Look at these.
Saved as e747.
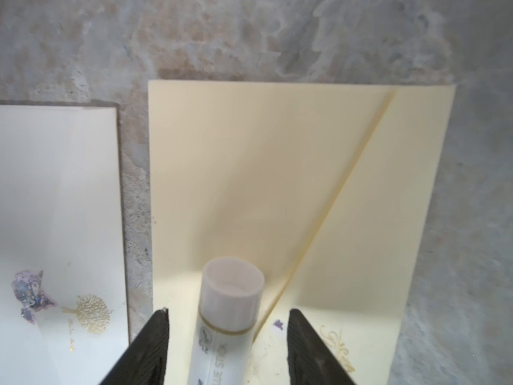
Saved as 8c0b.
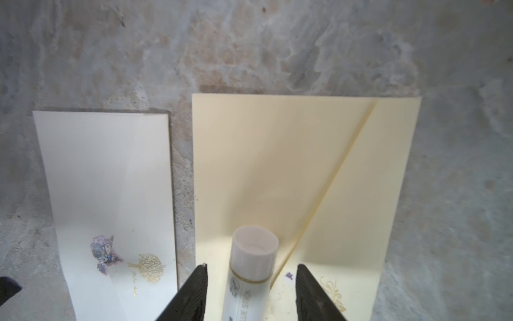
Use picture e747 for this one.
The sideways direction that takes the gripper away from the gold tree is right.
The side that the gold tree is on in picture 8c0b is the left.
